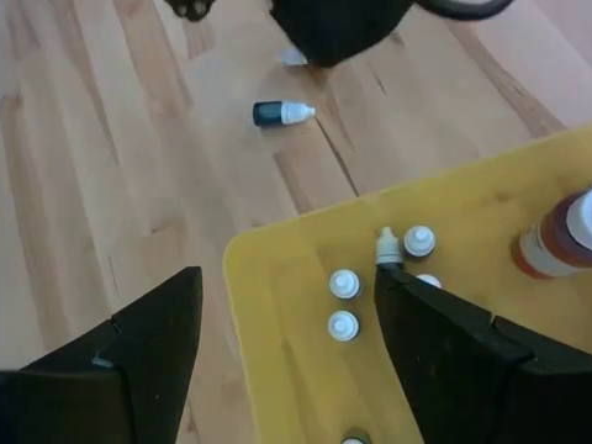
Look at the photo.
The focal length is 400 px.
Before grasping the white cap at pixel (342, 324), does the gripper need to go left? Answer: nope
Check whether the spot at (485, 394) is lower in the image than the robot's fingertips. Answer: Yep.
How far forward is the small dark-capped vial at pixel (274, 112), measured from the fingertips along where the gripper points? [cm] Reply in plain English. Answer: 22.7 centimetres ahead.
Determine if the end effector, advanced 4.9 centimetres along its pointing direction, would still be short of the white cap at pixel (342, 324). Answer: yep
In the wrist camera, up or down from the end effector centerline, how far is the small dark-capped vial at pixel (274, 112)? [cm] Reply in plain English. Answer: 2.4 centimetres up relative to the gripper axis.
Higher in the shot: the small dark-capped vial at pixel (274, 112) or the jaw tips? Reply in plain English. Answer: The small dark-capped vial at pixel (274, 112) is higher in the shot.
